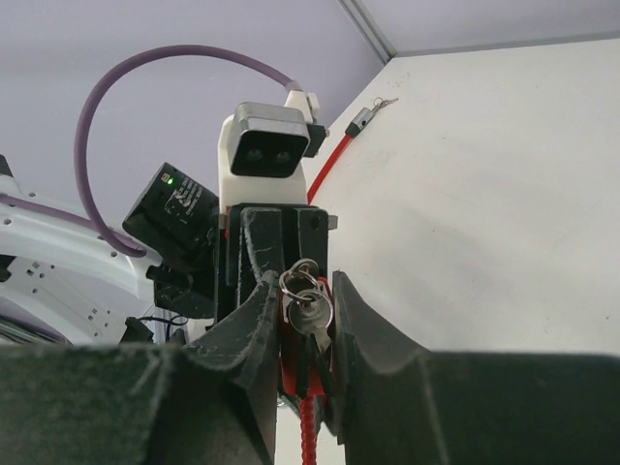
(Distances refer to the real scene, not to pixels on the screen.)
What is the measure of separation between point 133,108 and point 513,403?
2.781 feet

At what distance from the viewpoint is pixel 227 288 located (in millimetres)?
237

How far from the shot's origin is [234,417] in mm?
60

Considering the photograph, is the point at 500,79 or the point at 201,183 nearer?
the point at 500,79

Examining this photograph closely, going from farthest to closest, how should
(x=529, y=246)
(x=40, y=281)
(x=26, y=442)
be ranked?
(x=40, y=281), (x=529, y=246), (x=26, y=442)

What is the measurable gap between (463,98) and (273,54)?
0.44 m

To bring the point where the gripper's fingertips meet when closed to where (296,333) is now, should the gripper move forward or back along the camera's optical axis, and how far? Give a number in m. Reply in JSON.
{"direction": "back", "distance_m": 0.027}

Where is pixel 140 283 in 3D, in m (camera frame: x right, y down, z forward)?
(-0.154, 0.043, 0.338)

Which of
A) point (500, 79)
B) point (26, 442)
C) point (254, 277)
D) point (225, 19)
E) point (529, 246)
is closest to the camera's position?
point (26, 442)

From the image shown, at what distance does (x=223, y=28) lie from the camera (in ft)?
2.47

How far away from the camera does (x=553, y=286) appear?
0.31 meters

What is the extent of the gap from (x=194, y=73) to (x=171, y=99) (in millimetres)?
70

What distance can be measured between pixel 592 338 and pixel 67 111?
2.800 feet

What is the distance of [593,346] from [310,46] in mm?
776

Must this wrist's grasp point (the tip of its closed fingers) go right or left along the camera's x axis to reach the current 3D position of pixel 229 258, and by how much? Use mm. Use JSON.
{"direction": "left", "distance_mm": 48}

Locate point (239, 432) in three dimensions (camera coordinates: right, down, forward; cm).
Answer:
(-1.3, 3.4, 6.5)

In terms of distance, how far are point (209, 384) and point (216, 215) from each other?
0.26 meters

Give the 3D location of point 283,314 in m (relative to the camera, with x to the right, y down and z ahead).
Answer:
(-0.009, 0.026, 0.124)

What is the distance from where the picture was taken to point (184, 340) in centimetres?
68.8

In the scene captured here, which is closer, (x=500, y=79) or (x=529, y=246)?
(x=529, y=246)

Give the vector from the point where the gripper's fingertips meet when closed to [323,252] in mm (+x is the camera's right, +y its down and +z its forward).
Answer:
(8, -7, 81)

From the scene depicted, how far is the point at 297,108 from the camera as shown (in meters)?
0.24

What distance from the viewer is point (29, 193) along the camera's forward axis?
0.35 m

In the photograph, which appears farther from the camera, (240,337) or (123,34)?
(123,34)

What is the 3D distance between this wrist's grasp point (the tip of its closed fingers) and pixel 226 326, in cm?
6.3

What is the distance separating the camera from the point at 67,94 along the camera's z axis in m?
0.70

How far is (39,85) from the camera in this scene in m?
0.68
